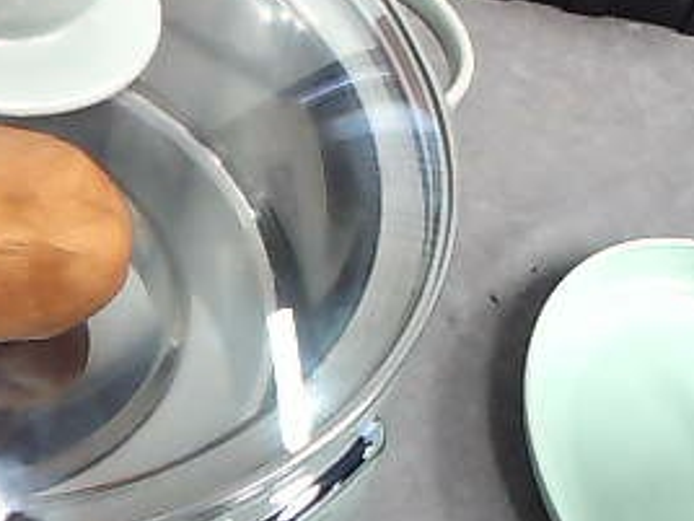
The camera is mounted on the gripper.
### Please tell me the depth of the point at (467, 519) as seen from the camera. Answer in a sentence.
The scene depth at the point at (467, 519) is 42.2 centimeters.

### What's the range from the camera to the point at (470, 379)? Answer in a sentence.
The distance from the camera to the point at (470, 379) is 45.9 centimeters.

### Give the depth of the point at (620, 457) relative to the camera. Answer in a sentence.
The image puts the point at (620, 457) at a depth of 45.7 centimeters.

### From this vantage point, how far off is the point at (596, 294)? Answer in a sentence.
Judging by eye, the point at (596, 294) is 48.7 centimeters from the camera.

### The point at (260, 498) or the point at (182, 348), farther from camera? Answer in a sentence.
Looking at the point at (260, 498) and the point at (182, 348), the one further back is the point at (182, 348).

### Find the depth of the point at (545, 377). Answer in a sentence.
Measured from the camera, the point at (545, 377) is 45.4 centimeters away.

